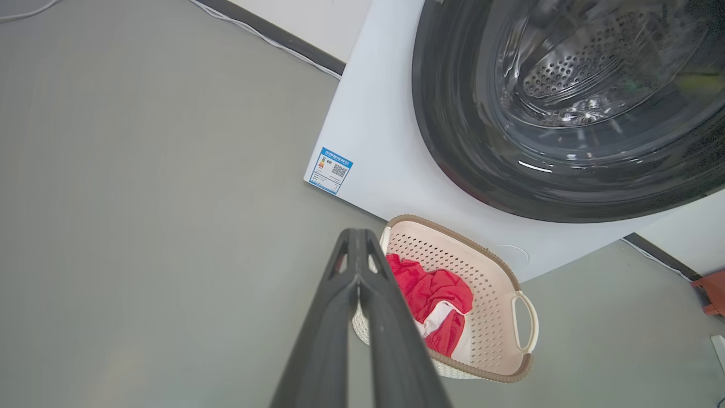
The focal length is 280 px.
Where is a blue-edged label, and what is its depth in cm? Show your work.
Pixel: (333, 166)
Opposite edges: (316, 164), (344, 179)
Size in pixels = √((344 − 316)² + (179 − 164)²) = 32 px
Physical size ≈ 6.5 cm
Depth = focal length × physical size / size in pixels = 280 × 6.5 / 32 = 56.9 cm
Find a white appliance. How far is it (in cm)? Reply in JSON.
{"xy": [381, 173], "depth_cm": 54.9}
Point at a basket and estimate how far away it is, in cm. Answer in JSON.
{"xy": [416, 238], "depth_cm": 54.8}
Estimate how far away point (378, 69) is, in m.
0.409
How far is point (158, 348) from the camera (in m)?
0.382
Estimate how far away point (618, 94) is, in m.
0.382
